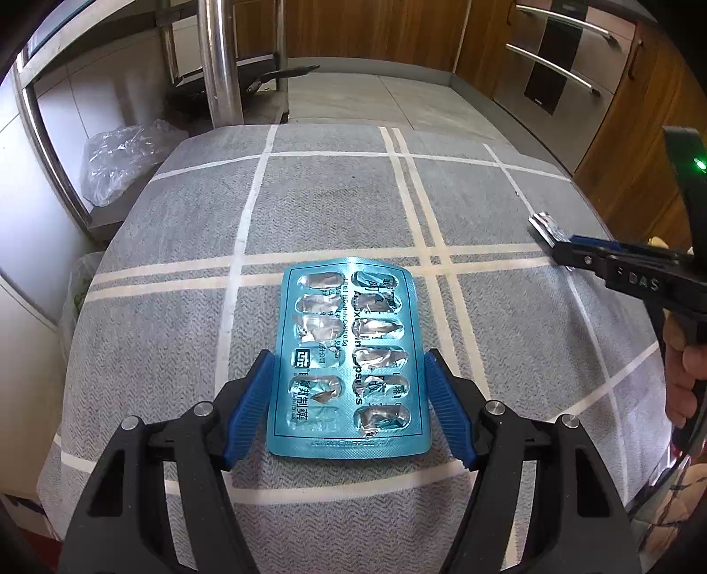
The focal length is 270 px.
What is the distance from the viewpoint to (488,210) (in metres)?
0.197

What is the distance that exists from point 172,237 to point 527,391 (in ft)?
0.791

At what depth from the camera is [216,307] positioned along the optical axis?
0.432ft

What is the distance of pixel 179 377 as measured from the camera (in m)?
0.109

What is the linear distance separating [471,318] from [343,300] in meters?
0.075

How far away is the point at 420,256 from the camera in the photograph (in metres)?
0.164

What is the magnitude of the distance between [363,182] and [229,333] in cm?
14.5

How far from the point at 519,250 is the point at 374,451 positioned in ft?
0.569

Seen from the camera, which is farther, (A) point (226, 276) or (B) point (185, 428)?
(A) point (226, 276)

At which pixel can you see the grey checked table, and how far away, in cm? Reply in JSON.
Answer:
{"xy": [186, 283], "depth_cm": 13.7}

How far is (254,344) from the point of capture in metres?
0.124

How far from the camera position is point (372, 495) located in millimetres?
91

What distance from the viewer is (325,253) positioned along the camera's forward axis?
0.518 ft

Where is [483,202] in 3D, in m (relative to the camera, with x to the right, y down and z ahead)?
(0.112, -0.073, 0.202)

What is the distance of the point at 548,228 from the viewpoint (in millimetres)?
181

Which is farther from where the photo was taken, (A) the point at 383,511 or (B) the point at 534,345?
(B) the point at 534,345

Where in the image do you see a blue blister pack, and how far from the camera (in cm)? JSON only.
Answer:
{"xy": [349, 362], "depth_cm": 11.0}

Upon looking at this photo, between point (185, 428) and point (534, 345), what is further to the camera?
point (534, 345)

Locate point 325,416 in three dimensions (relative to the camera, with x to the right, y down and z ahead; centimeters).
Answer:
(-1.0, 5.0, 9.9)
